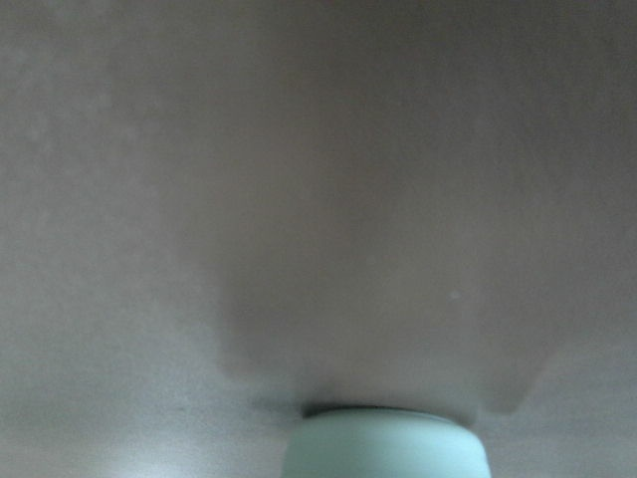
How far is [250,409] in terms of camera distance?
140mm

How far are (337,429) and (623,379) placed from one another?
0.07m

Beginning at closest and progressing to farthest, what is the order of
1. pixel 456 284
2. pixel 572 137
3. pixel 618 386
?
pixel 572 137 → pixel 456 284 → pixel 618 386

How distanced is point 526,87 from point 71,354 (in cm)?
10.8

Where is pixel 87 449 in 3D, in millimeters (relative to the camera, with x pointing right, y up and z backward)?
(-125, -112, -249)

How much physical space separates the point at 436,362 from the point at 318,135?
6.4 cm

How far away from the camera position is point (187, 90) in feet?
0.13

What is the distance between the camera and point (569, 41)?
1.32 inches

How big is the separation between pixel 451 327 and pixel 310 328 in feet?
0.08

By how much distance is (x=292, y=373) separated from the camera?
10.6 centimetres

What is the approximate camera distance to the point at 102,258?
6.7 centimetres

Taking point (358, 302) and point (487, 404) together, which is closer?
point (358, 302)

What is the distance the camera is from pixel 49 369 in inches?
4.70

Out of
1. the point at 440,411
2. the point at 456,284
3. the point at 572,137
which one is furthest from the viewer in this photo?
the point at 440,411

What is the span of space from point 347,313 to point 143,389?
8.1 cm

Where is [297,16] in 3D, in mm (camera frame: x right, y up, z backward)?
(-2, 16, -34)

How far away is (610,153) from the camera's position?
4.2 cm

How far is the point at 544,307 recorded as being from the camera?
0.07 metres

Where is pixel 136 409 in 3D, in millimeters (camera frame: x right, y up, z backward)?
(-60, -55, -153)

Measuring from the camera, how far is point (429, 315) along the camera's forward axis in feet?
0.24

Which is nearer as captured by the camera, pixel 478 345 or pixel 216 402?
pixel 478 345
